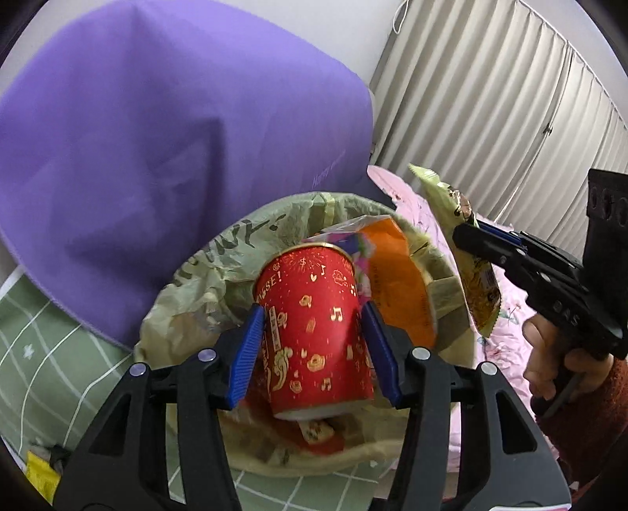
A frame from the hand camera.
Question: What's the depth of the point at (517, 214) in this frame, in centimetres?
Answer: It's roughly 131 centimetres from the lens.

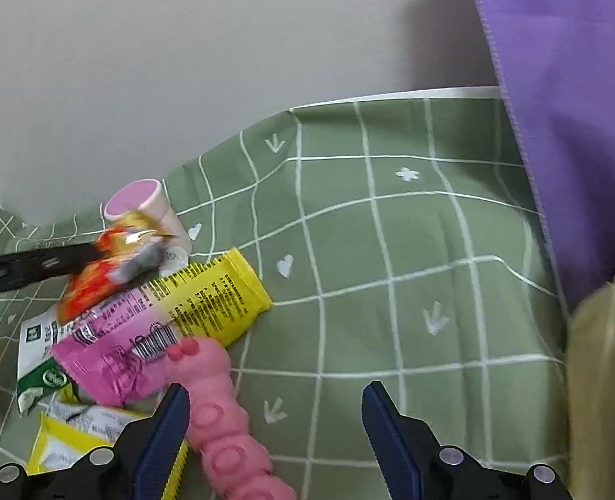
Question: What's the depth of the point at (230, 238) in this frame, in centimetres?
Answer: It's roughly 27 centimetres from the lens.

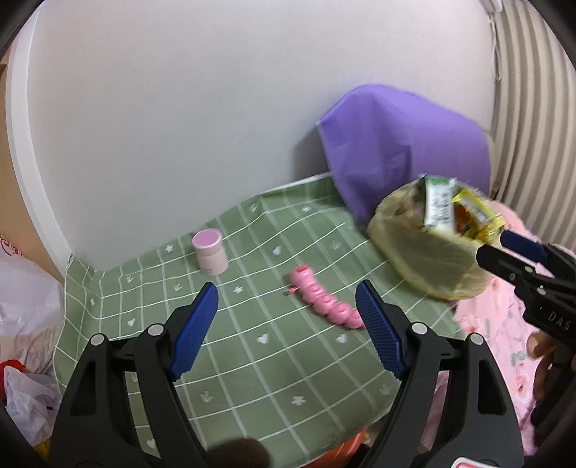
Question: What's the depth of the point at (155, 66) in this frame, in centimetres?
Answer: It's roughly 25 centimetres from the lens.

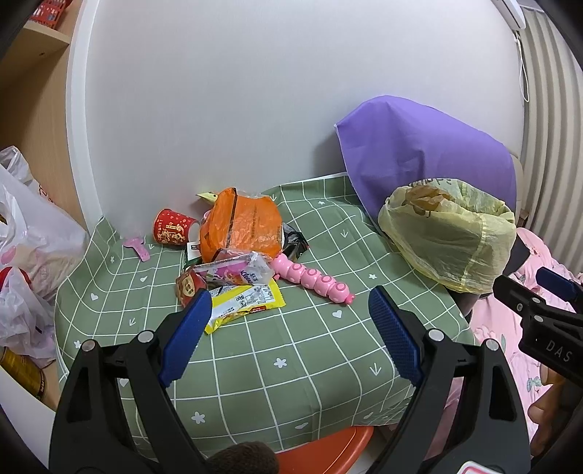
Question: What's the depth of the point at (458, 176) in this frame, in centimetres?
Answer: It's roughly 54 centimetres from the lens.

